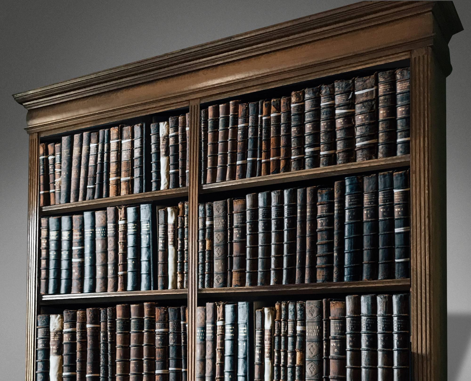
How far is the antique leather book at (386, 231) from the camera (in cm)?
167.4
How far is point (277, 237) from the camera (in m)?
1.888
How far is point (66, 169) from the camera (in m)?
2.424
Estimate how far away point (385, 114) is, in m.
1.704
